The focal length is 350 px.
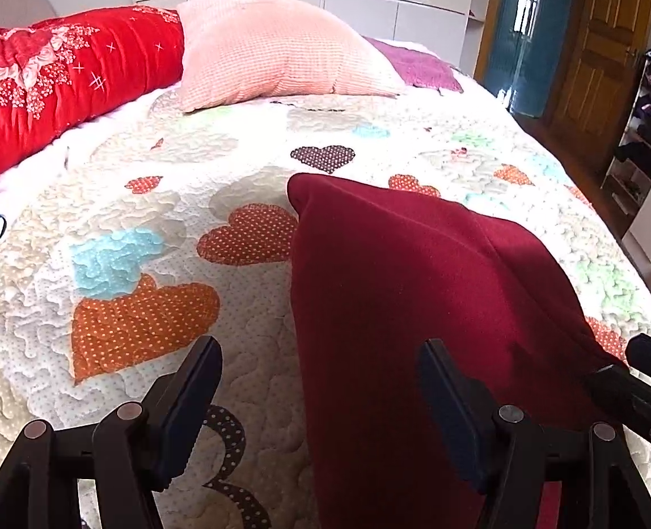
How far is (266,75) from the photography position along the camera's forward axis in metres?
0.501

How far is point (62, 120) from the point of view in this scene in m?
0.416

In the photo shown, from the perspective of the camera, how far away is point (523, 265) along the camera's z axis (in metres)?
0.200

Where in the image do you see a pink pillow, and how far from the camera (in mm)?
(278,54), 486 mm

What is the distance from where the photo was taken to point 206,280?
0.249 m

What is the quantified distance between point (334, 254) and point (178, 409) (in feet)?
0.423

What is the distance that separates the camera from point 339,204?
21.4 centimetres

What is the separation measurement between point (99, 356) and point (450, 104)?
0.735 meters

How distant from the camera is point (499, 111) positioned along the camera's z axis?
0.695 m

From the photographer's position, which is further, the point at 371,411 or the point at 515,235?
the point at 515,235

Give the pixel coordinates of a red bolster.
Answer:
(11,98)

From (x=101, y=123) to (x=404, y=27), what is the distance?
1.861 m

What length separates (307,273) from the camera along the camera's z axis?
19.1 cm

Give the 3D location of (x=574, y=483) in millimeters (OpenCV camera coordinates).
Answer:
(60, 52, 55)

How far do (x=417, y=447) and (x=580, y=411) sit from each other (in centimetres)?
9.4

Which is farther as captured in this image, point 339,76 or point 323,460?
point 339,76

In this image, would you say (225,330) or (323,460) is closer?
(323,460)

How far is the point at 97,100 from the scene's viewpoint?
1.523 ft

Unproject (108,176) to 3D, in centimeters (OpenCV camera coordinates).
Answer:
(-26.3, -10.7, 35.6)
